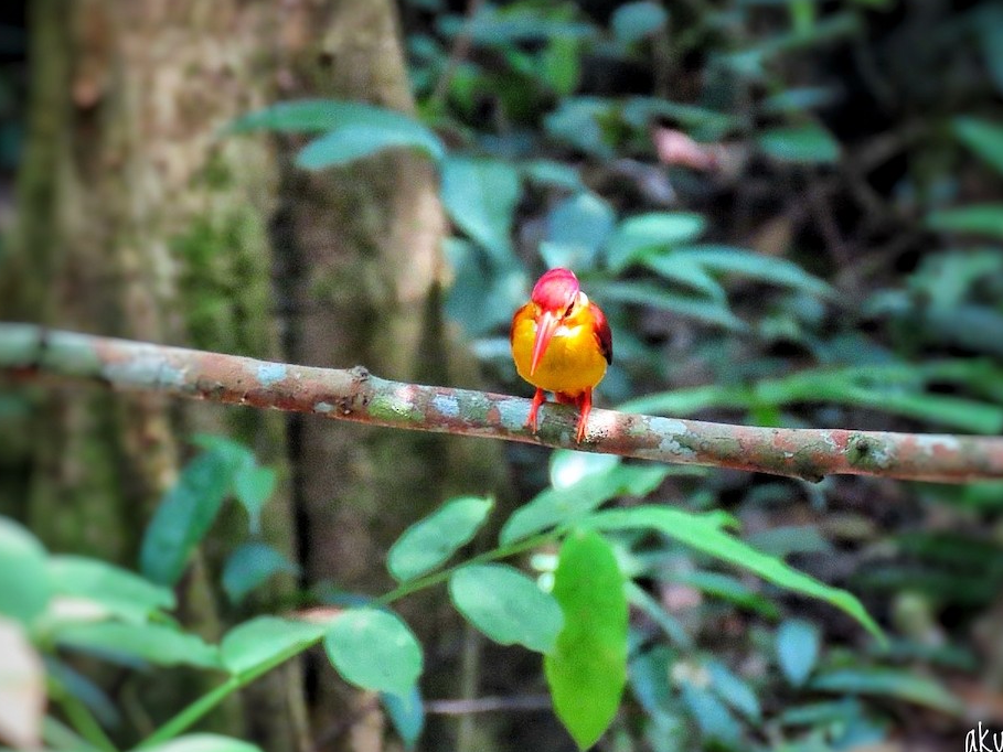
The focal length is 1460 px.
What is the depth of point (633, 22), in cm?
100.5
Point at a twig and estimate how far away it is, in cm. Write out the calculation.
Position in the image: (487, 705)
Endpoints: (423, 707), (548, 701)
Size in the image = √((548 - 423)² + (707 - 701)²) = 125 px
True size ≈ 6.9 cm
Distance = focal length · true size / size in the image = 1460 · 6.9 / 125 = 80.6 cm
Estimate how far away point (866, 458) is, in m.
0.637
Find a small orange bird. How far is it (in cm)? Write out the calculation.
Position in the image: (561, 344)
Endpoints: (553, 269), (579, 441)
Size in the image = √((579 - 553)² + (441 - 269)²) = 174 px
True size ≈ 8.7 cm
Distance = focal length · true size / size in the image = 1460 · 8.7 / 174 = 73.0 cm
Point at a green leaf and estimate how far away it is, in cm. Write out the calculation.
Position in the image: (725, 550)
Endpoints: (593, 514), (884, 635)
Size in the image = √((884 - 593)² + (635 - 514)²) = 315 px
True size ≈ 14.4 cm
Distance = focal length · true size / size in the image = 1460 · 14.4 / 315 = 66.7 cm
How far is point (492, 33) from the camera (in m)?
0.986
